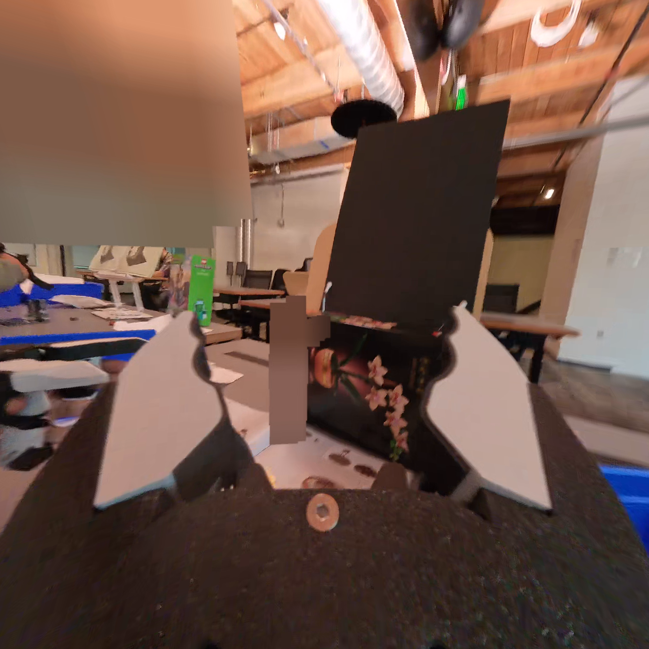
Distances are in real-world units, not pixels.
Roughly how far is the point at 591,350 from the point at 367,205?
15.476 feet

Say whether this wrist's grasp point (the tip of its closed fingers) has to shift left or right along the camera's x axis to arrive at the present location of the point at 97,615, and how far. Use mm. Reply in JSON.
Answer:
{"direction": "left", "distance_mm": 31}

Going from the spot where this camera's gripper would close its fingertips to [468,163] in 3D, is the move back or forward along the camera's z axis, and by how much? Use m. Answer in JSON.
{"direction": "forward", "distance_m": 0.339}

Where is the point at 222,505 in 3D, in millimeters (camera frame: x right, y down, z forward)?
(-19, 33, 50)

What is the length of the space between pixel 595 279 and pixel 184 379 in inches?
197.26

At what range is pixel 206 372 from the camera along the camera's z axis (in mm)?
100

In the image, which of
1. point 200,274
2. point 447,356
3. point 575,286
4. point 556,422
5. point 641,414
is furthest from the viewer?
point 575,286

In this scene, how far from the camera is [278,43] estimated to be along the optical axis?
302.8 centimetres

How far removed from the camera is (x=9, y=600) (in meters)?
0.043

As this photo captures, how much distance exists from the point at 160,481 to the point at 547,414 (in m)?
0.095

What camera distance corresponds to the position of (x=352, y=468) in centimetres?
37.4

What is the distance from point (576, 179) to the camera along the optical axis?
13.415ft

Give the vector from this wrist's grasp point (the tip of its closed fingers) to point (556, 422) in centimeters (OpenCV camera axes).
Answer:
(6.1, 3.5, -7.3)

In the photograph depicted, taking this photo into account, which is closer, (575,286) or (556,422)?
(556,422)

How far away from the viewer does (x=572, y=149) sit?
424.7 centimetres

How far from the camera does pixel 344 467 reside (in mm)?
375

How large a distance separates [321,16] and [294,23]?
1.031 ft

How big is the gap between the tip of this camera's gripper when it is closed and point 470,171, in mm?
495

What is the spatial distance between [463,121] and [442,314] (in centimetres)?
36.0

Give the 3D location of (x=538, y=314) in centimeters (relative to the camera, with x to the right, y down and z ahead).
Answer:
(384.8, -17.9, 490.1)

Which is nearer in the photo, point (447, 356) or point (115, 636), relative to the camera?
point (115, 636)

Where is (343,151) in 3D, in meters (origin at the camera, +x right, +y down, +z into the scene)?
(0.334, -2.967, 4.681)

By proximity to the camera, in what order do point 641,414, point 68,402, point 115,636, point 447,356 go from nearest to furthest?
1. point 115,636
2. point 447,356
3. point 68,402
4. point 641,414

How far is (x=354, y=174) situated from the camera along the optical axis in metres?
0.591

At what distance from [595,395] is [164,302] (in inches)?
205.63

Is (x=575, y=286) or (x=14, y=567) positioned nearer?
(x=14, y=567)

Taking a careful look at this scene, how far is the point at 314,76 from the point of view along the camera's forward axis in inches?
123.49
